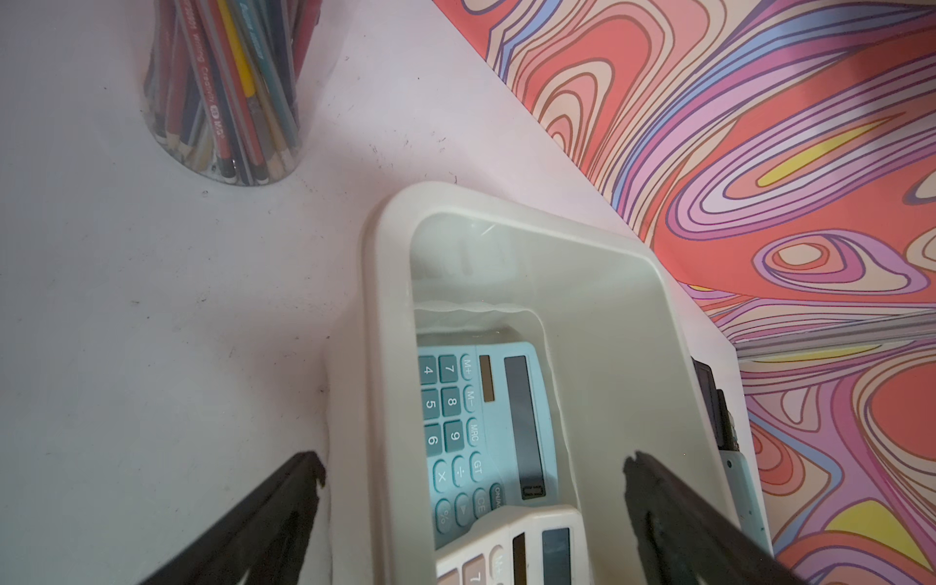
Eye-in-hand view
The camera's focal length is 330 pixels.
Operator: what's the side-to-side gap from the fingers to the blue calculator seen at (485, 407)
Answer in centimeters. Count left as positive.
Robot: -1.1
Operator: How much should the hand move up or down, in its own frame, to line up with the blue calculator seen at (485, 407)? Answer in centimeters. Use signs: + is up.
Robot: -8.4
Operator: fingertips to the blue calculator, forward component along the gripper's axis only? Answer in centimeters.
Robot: 10.5
